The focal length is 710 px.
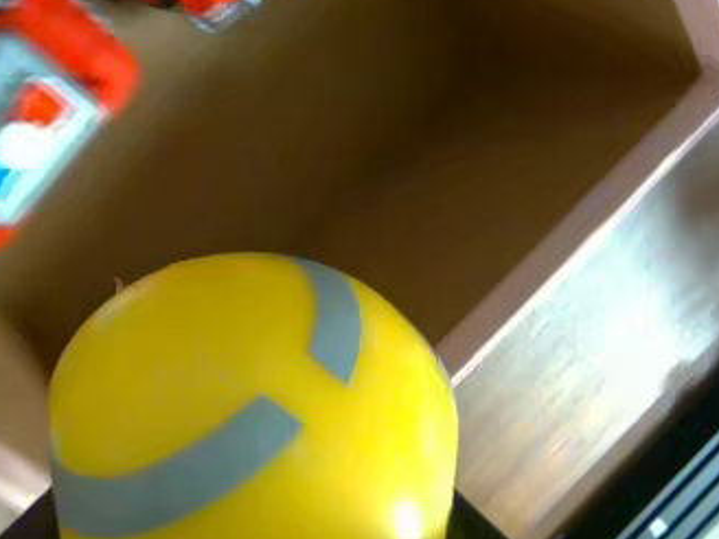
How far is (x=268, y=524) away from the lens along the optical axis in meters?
0.068

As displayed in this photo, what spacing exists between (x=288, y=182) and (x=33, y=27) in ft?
0.379

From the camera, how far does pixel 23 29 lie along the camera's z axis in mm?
138

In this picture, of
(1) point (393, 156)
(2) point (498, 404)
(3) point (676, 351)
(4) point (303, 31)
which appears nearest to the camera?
(4) point (303, 31)

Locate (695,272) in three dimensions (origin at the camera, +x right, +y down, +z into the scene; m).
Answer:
(0.162, 0.001, 0.373)

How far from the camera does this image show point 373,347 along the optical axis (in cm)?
8.0

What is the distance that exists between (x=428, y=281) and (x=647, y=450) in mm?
257

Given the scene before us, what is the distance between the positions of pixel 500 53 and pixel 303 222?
8.9 cm

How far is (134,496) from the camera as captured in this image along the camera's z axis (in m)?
0.068

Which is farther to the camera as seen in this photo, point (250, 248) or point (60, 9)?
point (250, 248)

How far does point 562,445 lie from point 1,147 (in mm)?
314

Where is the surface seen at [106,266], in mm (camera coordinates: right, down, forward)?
(-83, -1, 224)

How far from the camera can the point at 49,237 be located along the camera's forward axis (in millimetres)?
212

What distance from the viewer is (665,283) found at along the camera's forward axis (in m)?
0.365

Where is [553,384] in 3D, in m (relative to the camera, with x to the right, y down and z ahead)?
(0.089, 0.054, 0.350)

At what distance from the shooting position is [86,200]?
21.4cm

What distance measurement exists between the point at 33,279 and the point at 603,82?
0.596 feet

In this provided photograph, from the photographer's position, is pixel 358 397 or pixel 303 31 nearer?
pixel 358 397

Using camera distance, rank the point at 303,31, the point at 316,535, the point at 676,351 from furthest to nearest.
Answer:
the point at 676,351 > the point at 303,31 > the point at 316,535

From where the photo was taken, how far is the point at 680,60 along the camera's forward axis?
0.642 feet

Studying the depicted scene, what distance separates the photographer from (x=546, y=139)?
21.3cm

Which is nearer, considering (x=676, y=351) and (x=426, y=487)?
(x=426, y=487)

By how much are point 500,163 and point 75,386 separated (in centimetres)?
16.8
